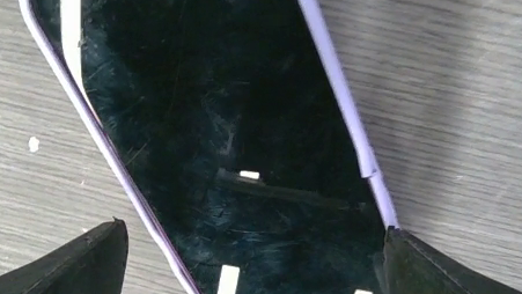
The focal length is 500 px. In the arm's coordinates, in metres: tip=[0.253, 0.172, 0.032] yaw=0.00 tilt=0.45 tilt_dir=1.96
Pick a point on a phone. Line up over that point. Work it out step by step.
Phone: pixel (171, 12)
Where the gripper would land: (257, 223)
Gap right in the picture: about -0.022 m
Gap up in the picture: about 0.063 m
Picture right, in the arm's axes = (cos(yaw), sin(yaw)) = (cos(0.00), sin(0.00)) = (1.000, 0.000)
Picture up, in the arm's axes = (-sin(yaw), cos(yaw)) = (0.000, 1.000)
Move = gap right * picture right + gap up * picture up = -0.022 * (1.000, 0.000) + 0.063 * (0.000, 1.000) = (-0.022, 0.063) m
Goal = tip + move = (0.253, 0.172) + (-0.022, 0.063) = (0.231, 0.235) m
Distance to move = sqrt((-0.022)^2 + 0.063^2) = 0.067 m
Lined up already (within 0.02 m)? 0.067 >= 0.02, so no
